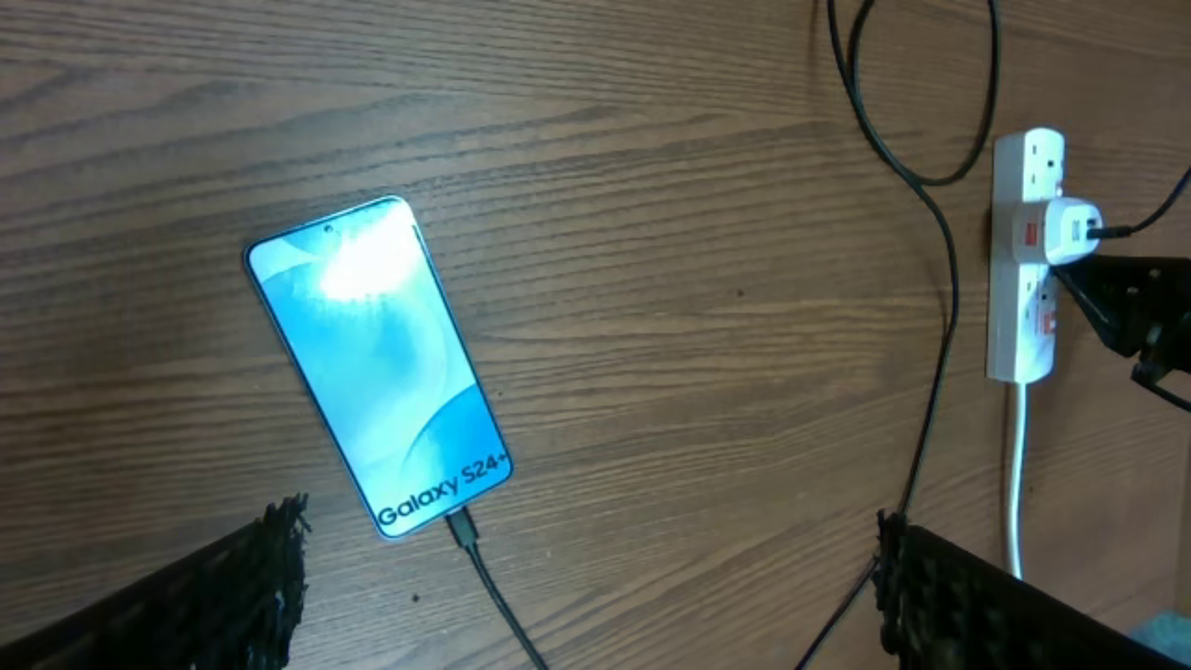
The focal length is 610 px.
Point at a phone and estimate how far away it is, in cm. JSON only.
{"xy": [345, 278], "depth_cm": 27.9}
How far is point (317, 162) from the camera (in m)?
0.276
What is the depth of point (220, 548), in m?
0.078
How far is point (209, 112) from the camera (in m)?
0.256
